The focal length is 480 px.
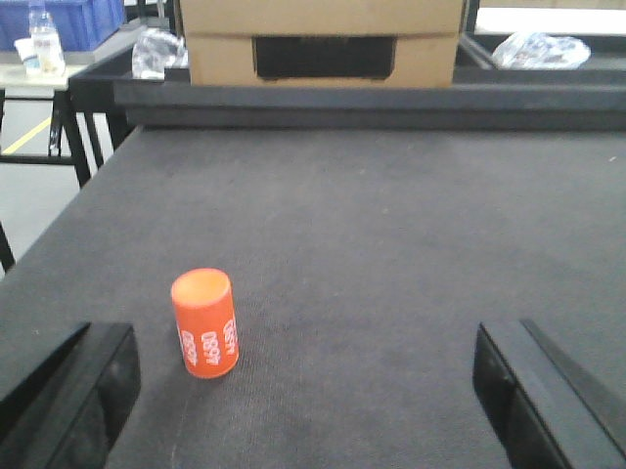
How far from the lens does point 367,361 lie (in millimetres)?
419

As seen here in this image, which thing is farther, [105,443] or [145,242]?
[145,242]

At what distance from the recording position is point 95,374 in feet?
0.297

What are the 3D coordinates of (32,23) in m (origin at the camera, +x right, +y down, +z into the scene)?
(-0.684, -0.484, 1.245)

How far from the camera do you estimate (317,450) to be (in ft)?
1.138

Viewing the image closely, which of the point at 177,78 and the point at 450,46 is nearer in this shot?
the point at 450,46

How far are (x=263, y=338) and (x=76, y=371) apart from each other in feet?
1.179

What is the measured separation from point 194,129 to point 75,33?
74.5 cm

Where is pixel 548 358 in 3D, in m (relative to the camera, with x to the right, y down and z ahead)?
(0.047, 0.027, 0.093)

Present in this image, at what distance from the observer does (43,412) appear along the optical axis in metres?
0.081

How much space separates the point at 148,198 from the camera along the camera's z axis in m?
0.671

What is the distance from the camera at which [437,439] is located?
356 millimetres

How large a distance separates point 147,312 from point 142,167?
342 millimetres

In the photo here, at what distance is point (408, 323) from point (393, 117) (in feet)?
1.607

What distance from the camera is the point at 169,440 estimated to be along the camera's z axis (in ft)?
1.172

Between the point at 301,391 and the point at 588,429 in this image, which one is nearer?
the point at 588,429

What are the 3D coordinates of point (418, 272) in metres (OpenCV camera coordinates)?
(0.124, 0.062, 0.524)

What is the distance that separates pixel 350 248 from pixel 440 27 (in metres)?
0.463

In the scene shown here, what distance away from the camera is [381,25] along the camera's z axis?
0.805m

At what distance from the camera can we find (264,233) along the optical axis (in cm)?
59.0

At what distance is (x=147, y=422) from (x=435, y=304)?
280mm

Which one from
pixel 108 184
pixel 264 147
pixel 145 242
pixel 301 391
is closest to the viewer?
pixel 301 391

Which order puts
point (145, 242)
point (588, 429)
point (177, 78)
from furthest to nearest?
point (177, 78) → point (145, 242) → point (588, 429)
